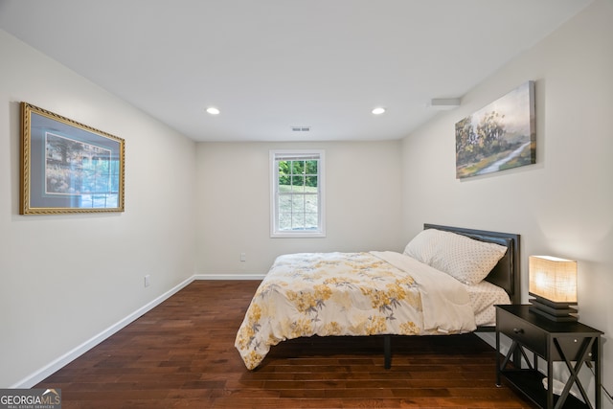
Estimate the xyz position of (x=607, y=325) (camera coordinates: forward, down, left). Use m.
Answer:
(1.47, 0.68, -1.70)

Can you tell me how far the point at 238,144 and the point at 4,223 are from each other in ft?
10.4

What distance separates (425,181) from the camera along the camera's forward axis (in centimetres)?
364

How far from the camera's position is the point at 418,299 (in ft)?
6.86

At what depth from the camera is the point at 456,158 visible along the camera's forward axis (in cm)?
283

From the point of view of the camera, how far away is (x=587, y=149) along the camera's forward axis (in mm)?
1552

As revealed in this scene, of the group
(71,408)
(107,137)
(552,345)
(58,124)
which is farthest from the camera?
(107,137)

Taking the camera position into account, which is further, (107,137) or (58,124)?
(107,137)

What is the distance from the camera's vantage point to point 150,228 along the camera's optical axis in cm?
327

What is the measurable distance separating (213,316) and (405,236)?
313 cm

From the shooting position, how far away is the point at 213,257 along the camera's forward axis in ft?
14.9

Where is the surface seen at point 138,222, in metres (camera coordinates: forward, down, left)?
(3.03, 0.21, 1.96)

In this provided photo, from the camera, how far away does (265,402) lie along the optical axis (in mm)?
1715

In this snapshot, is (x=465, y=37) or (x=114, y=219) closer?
(x=465, y=37)

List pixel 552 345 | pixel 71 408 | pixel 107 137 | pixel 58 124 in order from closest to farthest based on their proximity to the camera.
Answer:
pixel 552 345 → pixel 71 408 → pixel 58 124 → pixel 107 137

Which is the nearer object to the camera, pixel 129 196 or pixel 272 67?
pixel 272 67

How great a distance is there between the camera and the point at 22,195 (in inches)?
70.6

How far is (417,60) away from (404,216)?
9.17 feet

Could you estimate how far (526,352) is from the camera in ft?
6.81

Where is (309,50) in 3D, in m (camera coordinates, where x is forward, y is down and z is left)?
(1.91, -1.13, -0.02)

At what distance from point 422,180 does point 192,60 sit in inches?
125

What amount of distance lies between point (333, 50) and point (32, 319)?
9.54 feet

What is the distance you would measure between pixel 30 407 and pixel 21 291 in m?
0.74
